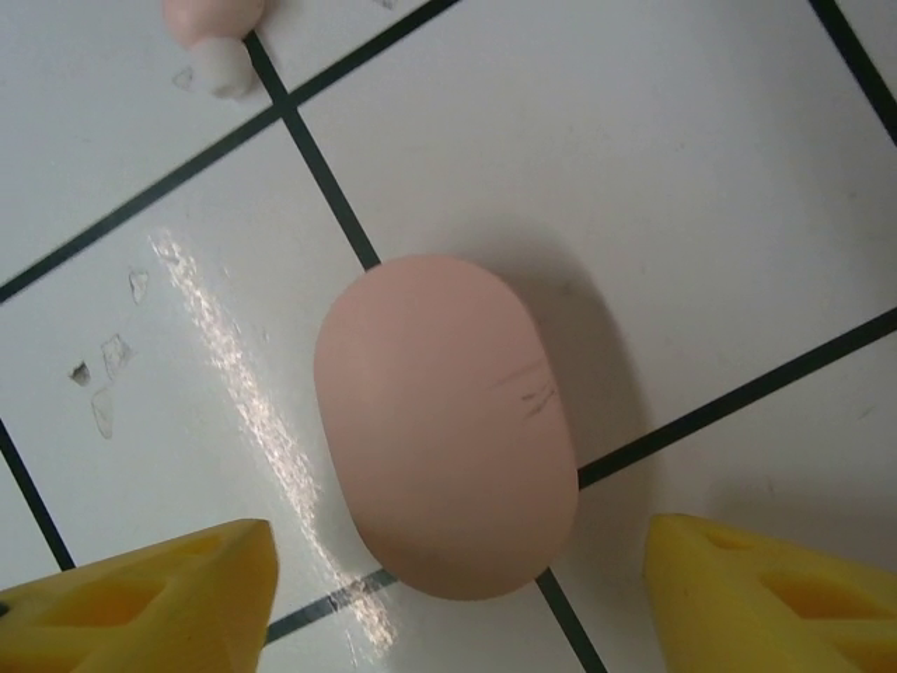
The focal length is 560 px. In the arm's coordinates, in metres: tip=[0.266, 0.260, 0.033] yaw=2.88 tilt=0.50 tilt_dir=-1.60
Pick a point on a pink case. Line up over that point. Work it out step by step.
Pink case: at (443, 421)
Where the gripper would land: (461, 544)
Error right in the picture ≈ -0.003 m
Error up in the picture ≈ 0.022 m
Picture right, in the arm's axes = (cos(yaw), sin(yaw)) = (cos(2.88), sin(2.88)) = (-0.966, 0.259)
Picture up, in the arm's axes = (-sin(yaw), cos(yaw)) = (-0.259, -0.966)
Move = error right · picture right + error up · picture up = -0.003 · (-0.966, 0.259) + 0.022 · (-0.259, -0.966) = (-0.003, -0.022) m
Target = tip + move = (0.266, 0.260) + (-0.003, -0.022) = (0.263, 0.238) m
Distance to move = √((-0.003)² + (-0.022)²) = 0.022 m
Lined up before moving (within 0.02 m)? 0.022 ≥ 0.02, so no
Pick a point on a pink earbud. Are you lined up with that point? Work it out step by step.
Pink earbud: at (209, 25)
Where the gripper would land: (461, 544)
Error right in the picture ≈ -0.050 m
Error up in the picture ≈ 0.099 m
Picture right, in the arm's axes = (cos(yaw), sin(yaw)) = (cos(2.88), sin(2.88)) = (-0.966, 0.259)
Picture up, in the arm's axes = (-sin(yaw), cos(yaw)) = (-0.259, -0.966)
Move = error right · picture right + error up · picture up = -0.050 · (-0.966, 0.259) + 0.099 · (-0.259, -0.966) = (0.023, -0.109) m
Target = tip + move = (0.266, 0.260) + (0.023, -0.109) = (0.289, 0.151) m
Distance to move = √(0.023² + (-0.109)²) = 0.111 m
Lined up (within 0.02 m)? 0.111 ≥ 0.02, so no
